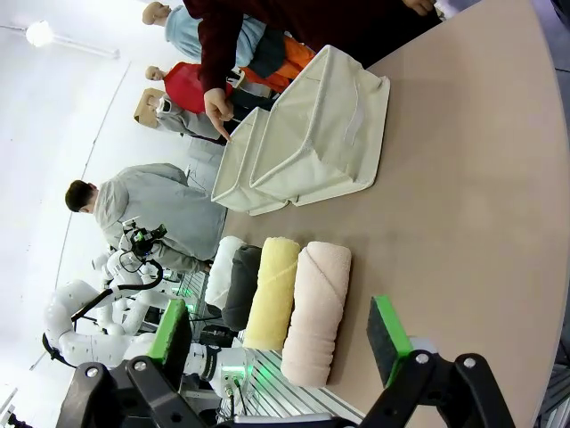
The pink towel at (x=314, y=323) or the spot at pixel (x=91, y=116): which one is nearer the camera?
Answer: pink towel at (x=314, y=323)
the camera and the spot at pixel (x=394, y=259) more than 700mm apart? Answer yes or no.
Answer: no
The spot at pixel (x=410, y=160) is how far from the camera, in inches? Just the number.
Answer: 17.0
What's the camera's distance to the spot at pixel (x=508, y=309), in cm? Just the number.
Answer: 24.7
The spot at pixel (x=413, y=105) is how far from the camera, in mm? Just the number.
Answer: 453
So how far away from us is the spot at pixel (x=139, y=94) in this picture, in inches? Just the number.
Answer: 178.2
